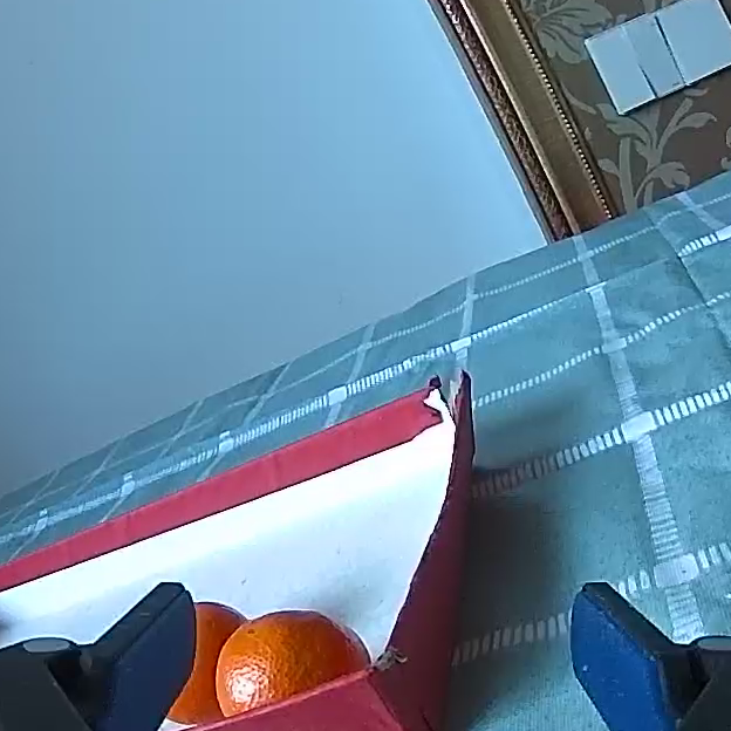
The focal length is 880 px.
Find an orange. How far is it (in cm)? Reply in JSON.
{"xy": [286, 654], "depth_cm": 22.5}
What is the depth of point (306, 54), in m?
0.897
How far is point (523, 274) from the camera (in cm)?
65.0
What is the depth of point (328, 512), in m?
0.392
